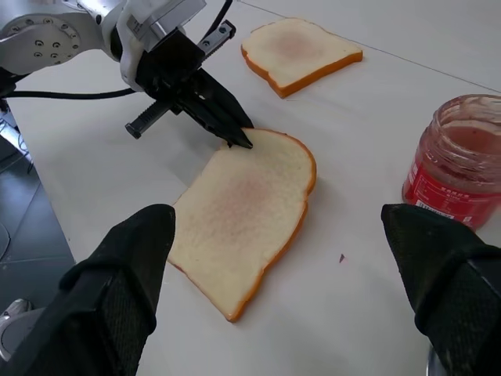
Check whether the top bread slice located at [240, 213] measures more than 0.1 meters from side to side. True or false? True.
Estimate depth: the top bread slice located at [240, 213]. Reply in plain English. The distance from the camera to the top bread slice located at [240, 213] is 0.244 meters.
